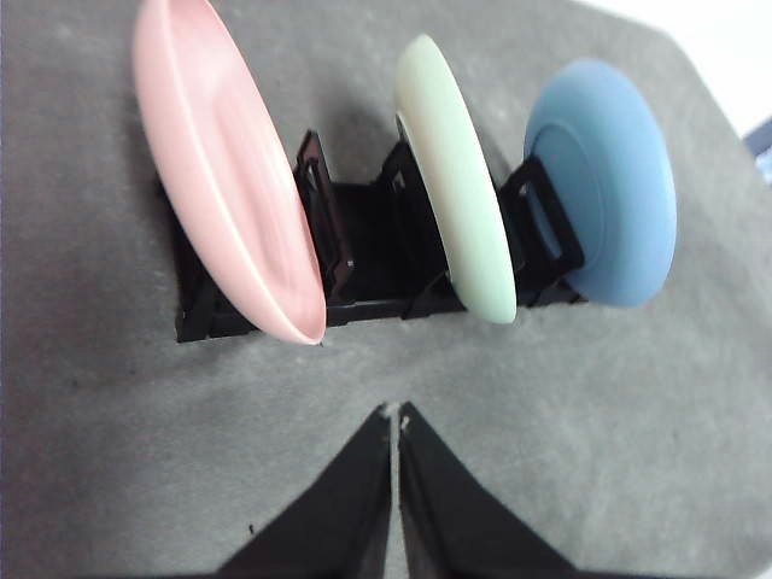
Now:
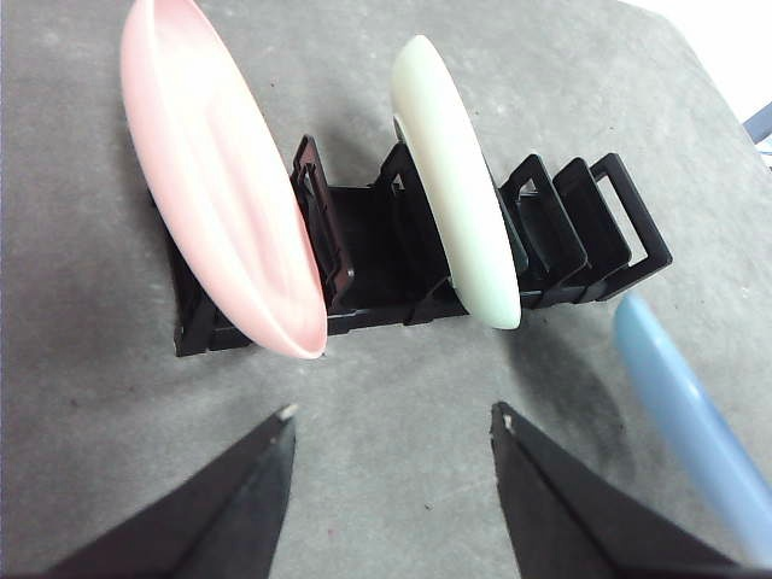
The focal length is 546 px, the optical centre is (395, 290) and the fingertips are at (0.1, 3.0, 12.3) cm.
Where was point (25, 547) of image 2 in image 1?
[25, 522]
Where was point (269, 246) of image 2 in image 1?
[271, 236]
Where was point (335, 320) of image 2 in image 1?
[334, 310]
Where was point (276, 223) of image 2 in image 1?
[278, 215]
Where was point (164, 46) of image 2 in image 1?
[178, 44]
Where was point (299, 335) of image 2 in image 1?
[301, 325]
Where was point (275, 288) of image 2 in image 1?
[277, 278]
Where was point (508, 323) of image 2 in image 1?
[506, 319]
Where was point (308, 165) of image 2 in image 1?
[311, 160]
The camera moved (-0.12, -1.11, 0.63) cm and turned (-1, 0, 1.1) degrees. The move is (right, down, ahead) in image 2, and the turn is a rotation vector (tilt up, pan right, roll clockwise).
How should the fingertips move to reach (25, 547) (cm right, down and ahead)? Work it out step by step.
In image 1: (25, 522)
Lens distortion: small
Corrected for the turn = (25, 522) rotated by (1, 0, -1.1) degrees = (32, 518)
Disparity in y = 518 − 547 = -29 px
Pixels from centre = 518 − 290 = 228 px
Depth = (focal length × move down − pixels from centre × move ahead) / disparity = (546 × (-1.11) − 228 × 0.63) / (-29) = (-606.06 − 143.64) / (-29) = -749.7 / (-29) = 25.9 cm
Right of the camera = (x − centre x) × depth / focal length = (25 − 395) × 25.9 / 546 = -17.6 cm
Down from the camera = (y − centre y) × depth / focal length = (547 − 290) × 25.9 / 546 = 12.2 cm
From the fingertips = (right, down, depth) − fingertips = (-17.6, 12.2, 25.9) − (0.1, 3.0, 12.3) = (-17.7, 9.2, 13.6) cm
Between the fingers? no
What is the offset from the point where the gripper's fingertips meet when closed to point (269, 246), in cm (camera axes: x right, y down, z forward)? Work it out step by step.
In image 1: (271, 236)
Lens distortion: small
Corrected for the turn = (271, 236) rotated by (1, 0, -1.1) degrees = (270, 229)
Disparity in y = 229 − 246 = -17 px
Pixels from centre = 229 − 290 = -61 px
Depth = (focal length × move down − pixels from centre × move ahead) / disparity = (546 × (-1.11) − (-61) × 0.63) / (-17) = (-606.06 − (-38.43)) / (-17) = -567.63 / (-17) = 33.4 cm
Right of the camera = (x − centre x) × depth / focal length = (269 − 395) × 33.4 / 546 = -7.7 cm
Down from the camera = (y − centre y) × depth / focal length = (246 − 290) × 33.4 / 546 = -2.7 cm
From the fingertips = (right, down, depth) − fingertips = (-7.7, -2.7, 33.4) − (0.1, 3.0, 12.3) = (-7.8, -5.7, 21.1) cm
Between the fingers? no
